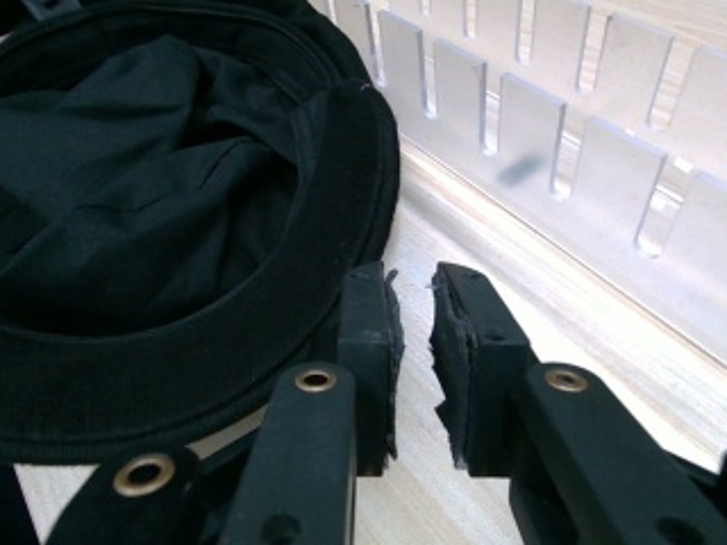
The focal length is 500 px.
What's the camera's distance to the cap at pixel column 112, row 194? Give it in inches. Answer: 8.1 inches
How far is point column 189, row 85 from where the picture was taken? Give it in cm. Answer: 24.9 centimeters
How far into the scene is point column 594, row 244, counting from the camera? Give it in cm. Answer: 19.8 centimeters
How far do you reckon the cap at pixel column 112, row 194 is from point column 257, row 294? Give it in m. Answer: 0.082 meters
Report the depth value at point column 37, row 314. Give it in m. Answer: 0.189 meters
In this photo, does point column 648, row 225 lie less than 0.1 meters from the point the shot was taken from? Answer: no
